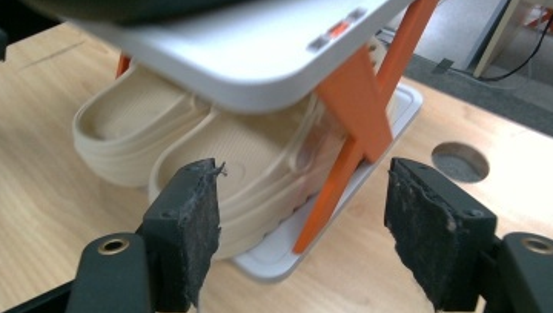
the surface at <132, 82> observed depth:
295 mm
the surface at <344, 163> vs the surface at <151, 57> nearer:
The surface at <151, 57>
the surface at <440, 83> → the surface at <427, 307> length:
1398 mm
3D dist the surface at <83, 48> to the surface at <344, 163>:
411 mm
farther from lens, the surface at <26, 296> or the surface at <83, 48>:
The surface at <83, 48>
